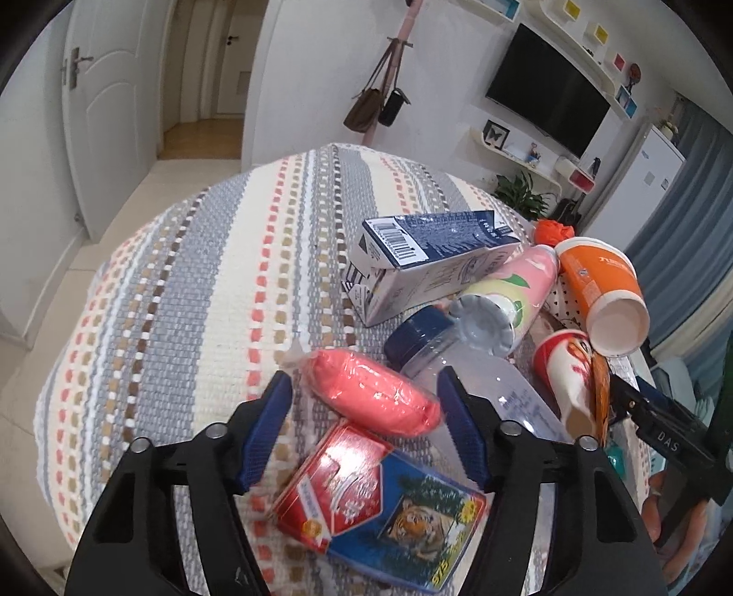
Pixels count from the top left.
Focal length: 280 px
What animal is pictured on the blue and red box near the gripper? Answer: A tiger's face
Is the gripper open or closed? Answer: The gripper is open.
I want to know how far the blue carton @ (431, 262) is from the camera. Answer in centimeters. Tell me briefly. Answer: I'd estimate 13.6 cm.
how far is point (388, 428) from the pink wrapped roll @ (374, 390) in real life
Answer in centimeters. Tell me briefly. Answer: About 1.8 cm, straight-line.
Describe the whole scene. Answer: A black gripper reaches over a table with a striped woven cloth, where a pink wrapped item, a box, a carton, bottles and paper cups are gathered toward the right. Behind the table is a room with white walls, an open door, bags hanging on a stand and a wall-mounted TV with shelves around it. Part of a hand and another black gripper can be seen at the right edge.
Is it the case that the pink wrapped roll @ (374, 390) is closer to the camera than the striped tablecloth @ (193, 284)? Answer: yes
